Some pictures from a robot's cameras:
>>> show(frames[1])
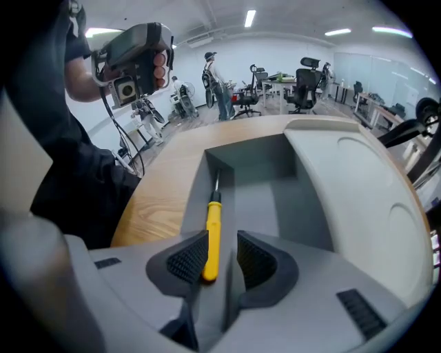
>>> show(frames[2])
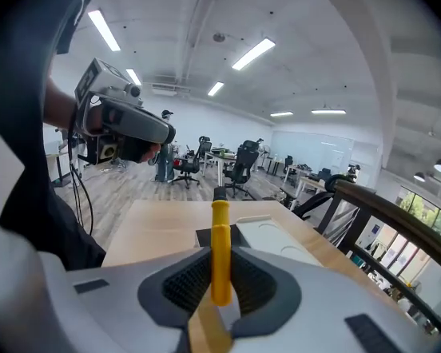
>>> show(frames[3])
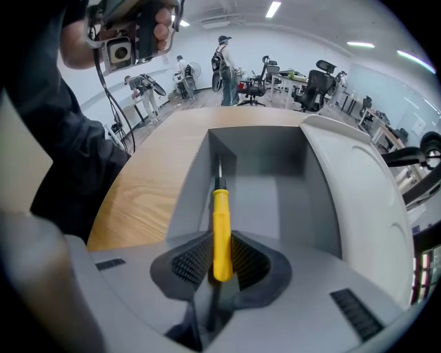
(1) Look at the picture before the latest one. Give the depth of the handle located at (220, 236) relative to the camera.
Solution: Roughly 4.1 inches from the viewpoint.
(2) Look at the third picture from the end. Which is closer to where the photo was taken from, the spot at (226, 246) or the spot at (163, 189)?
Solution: The spot at (226, 246) is the nearer one.
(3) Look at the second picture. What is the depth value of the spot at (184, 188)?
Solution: The depth is 101.4 inches.
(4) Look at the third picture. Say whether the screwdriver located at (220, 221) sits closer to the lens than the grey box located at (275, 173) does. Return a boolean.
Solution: True
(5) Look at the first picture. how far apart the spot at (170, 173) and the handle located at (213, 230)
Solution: ~7.7 inches
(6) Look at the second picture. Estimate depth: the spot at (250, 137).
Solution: Estimated at 222.0 inches.
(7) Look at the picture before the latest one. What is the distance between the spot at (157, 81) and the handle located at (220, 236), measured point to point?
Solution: The distance is about 227.5 inches.
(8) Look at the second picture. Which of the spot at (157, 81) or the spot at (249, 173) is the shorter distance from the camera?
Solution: The spot at (249, 173), I think.
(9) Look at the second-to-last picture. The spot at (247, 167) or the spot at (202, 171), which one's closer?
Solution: Going with the spot at (247, 167).
